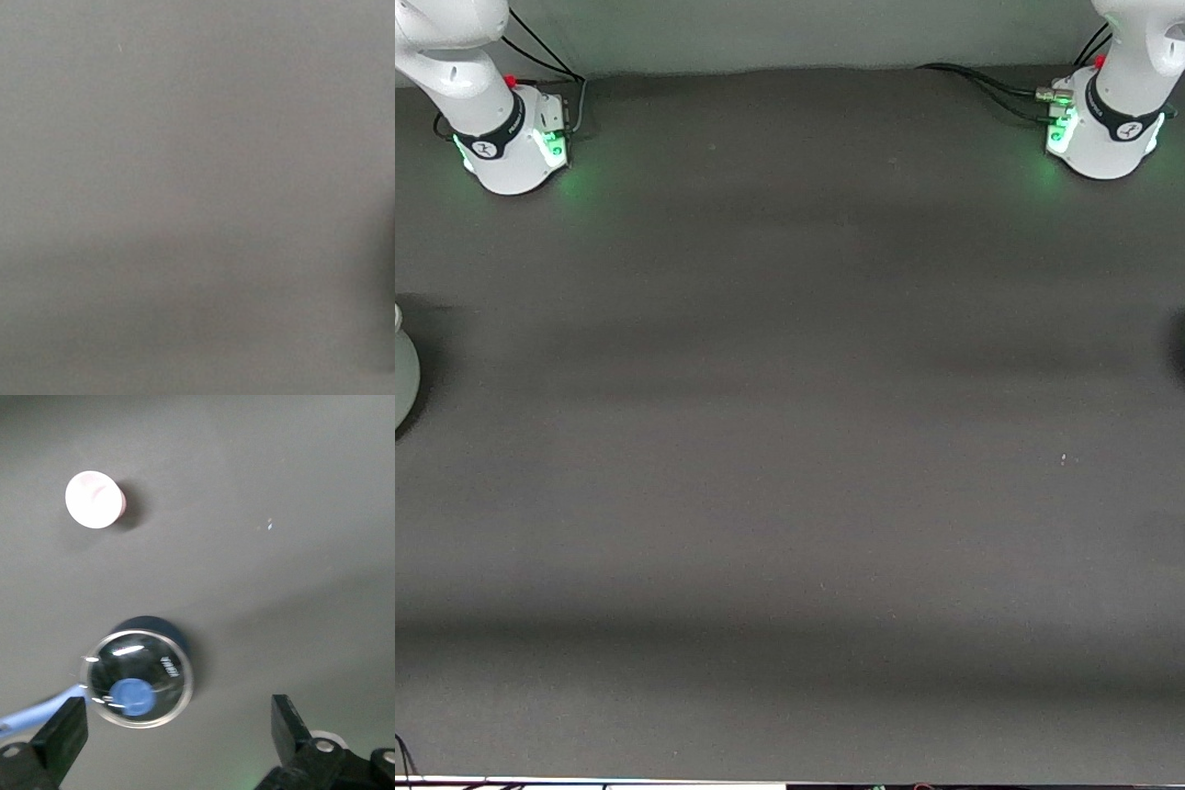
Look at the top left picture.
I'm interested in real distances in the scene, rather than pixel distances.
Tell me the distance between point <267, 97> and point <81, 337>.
12.7 inches
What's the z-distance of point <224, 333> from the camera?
24.5 inches
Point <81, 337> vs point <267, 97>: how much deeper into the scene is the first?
3.4 inches
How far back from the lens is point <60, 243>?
24.4 inches
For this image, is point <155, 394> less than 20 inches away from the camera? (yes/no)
no
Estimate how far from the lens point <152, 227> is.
23.7 inches
